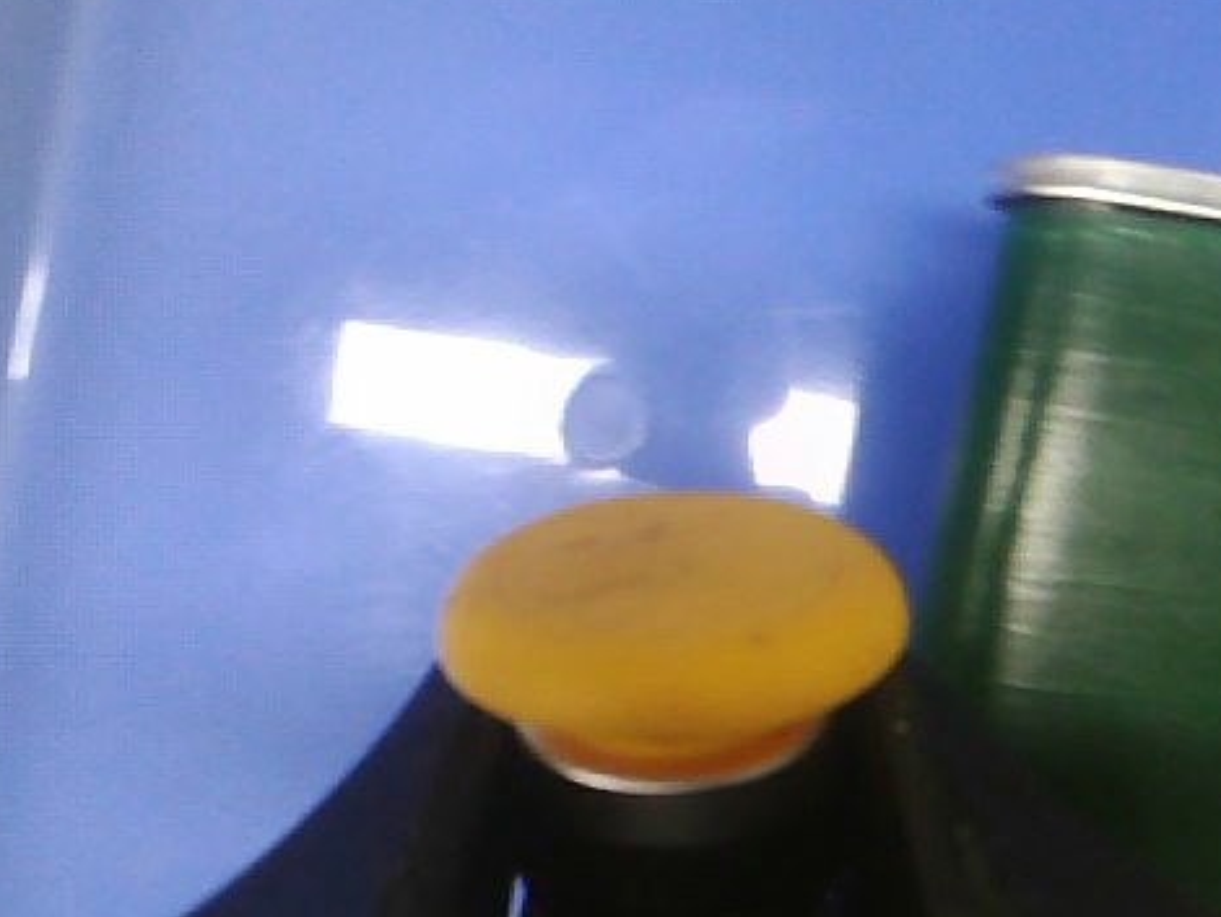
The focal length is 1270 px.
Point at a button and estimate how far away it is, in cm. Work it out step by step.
Pixel: (674, 635)
Opposite edges: (440, 636), (907, 636)
Size in the image = 907 − 440 = 467 px
Actual size ≈ 3.9 cm
Depth = focal length × actual size / size in the image = 1270 × 3.9 / 467 = 10.6 cm
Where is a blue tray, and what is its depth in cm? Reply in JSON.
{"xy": [318, 232], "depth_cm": 23.7}
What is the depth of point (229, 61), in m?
0.236
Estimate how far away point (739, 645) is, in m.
0.099
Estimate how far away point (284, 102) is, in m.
0.236
